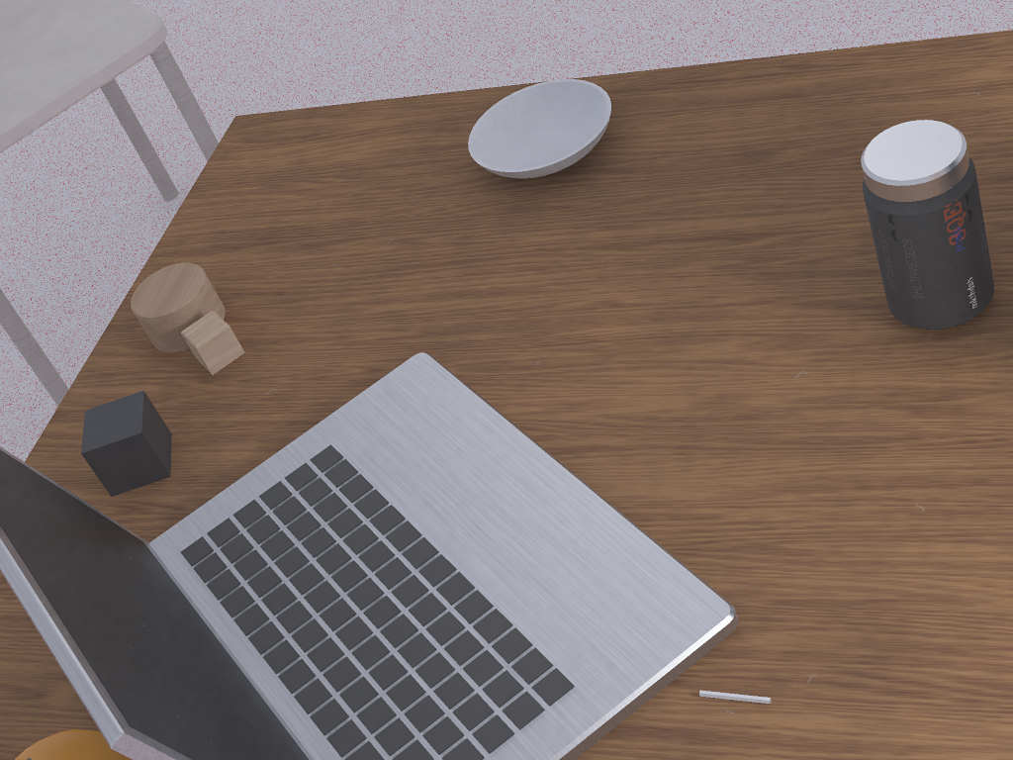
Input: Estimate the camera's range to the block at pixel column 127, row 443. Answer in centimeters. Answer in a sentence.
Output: Seen from the camera, the block at pixel column 127, row 443 lies at a depth of 104.8 cm.
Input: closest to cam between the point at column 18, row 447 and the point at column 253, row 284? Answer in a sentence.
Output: Between the point at column 18, row 447 and the point at column 253, row 284, the one closer to the camera is the point at column 253, row 284.
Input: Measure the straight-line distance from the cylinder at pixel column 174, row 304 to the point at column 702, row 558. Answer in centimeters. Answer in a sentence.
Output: A straight line from the cylinder at pixel column 174, row 304 to the point at column 702, row 558 would be 44.9 cm long.
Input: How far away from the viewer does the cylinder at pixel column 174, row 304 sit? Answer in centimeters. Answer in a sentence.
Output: From the viewpoint of this photo, the cylinder at pixel column 174, row 304 is 114.6 cm away.
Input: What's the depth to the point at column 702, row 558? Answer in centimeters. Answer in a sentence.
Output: The point at column 702, row 558 lies at roughly 88.2 cm from the camera.
